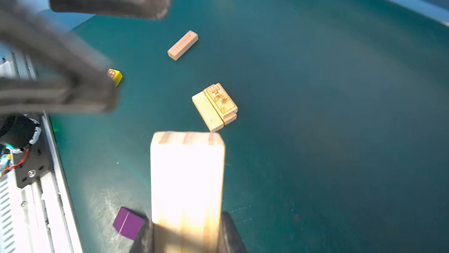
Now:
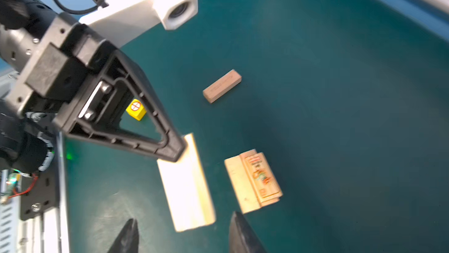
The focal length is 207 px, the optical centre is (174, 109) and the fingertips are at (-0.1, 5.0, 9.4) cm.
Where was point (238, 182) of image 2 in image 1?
[204, 110]
